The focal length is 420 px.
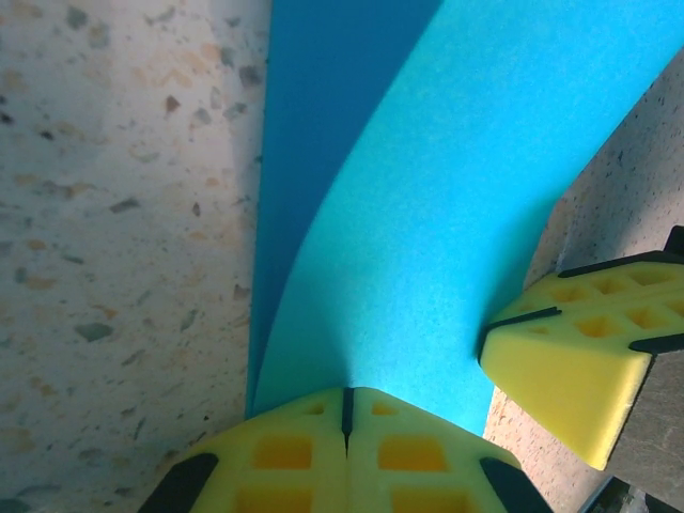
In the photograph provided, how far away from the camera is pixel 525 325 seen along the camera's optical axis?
11.8 cm

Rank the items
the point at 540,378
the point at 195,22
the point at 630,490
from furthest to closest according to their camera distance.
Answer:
the point at 630,490 > the point at 540,378 > the point at 195,22

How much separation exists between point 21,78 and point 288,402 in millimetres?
66

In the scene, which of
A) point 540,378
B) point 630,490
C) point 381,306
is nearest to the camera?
point 381,306

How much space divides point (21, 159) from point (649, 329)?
0.129m

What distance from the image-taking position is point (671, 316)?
4.12 inches

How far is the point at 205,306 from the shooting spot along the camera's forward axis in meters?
0.065

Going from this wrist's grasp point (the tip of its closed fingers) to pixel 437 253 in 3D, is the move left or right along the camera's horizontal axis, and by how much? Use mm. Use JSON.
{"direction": "right", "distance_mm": 21}

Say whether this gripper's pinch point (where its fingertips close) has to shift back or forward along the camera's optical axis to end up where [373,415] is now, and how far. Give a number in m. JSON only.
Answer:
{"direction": "back", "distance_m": 0.018}

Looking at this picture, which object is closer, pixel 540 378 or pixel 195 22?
pixel 195 22

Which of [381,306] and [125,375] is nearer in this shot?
[125,375]

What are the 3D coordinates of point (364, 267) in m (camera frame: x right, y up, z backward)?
(0.005, -0.002, -0.083)

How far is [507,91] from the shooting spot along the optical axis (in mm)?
91

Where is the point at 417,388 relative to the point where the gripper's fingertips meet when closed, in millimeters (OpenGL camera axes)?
(19, -2, -19)

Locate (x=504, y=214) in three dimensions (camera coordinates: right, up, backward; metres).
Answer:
(0.043, 0.011, -0.110)

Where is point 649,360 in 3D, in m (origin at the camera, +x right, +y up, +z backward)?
(0.071, -0.024, -0.094)

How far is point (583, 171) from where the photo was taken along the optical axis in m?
0.136

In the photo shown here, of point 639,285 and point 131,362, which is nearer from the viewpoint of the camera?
point 131,362

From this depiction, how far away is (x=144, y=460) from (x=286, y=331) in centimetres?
3.1

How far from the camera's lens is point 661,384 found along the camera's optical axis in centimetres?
9.6

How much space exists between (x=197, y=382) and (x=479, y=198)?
0.241ft

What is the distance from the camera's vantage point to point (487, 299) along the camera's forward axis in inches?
4.76

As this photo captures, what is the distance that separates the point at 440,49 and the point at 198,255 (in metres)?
0.055

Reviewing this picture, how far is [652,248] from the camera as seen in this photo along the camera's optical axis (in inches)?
8.75

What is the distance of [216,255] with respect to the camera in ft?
0.208

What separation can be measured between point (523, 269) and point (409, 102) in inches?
3.03

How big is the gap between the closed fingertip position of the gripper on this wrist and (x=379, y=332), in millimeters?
18
